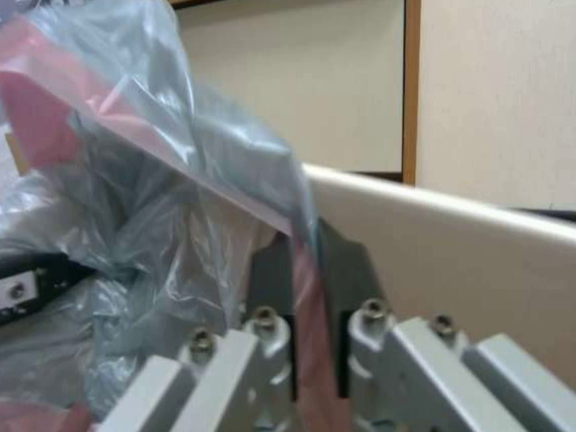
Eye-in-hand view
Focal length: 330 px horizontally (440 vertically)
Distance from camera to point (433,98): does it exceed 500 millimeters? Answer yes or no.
yes
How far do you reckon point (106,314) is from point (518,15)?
713 millimeters
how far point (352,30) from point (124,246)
259 millimeters
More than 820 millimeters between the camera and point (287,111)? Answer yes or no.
no
